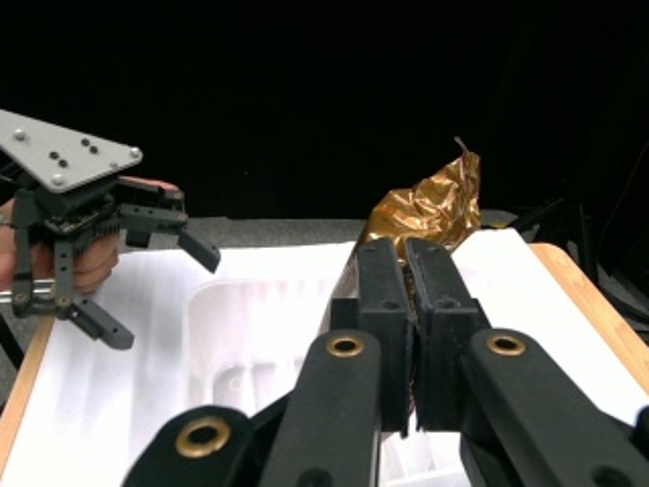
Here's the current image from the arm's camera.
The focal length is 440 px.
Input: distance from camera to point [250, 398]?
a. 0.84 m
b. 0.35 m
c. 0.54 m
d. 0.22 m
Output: b
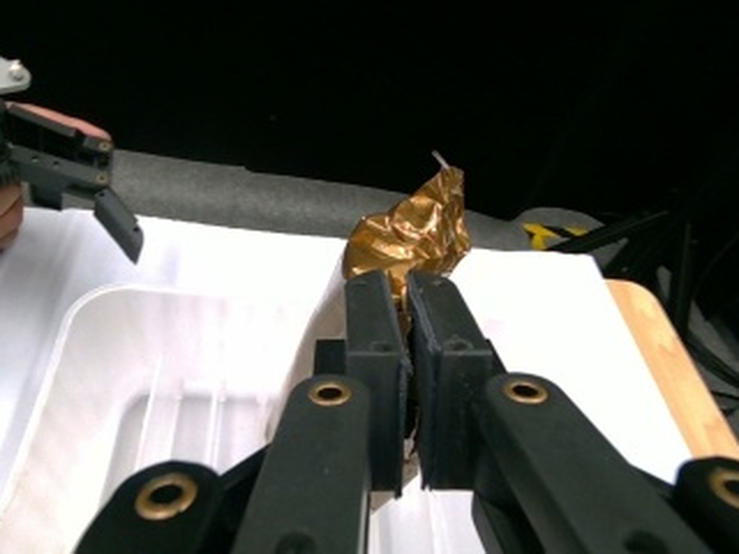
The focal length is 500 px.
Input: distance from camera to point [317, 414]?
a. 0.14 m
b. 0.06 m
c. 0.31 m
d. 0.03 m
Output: b
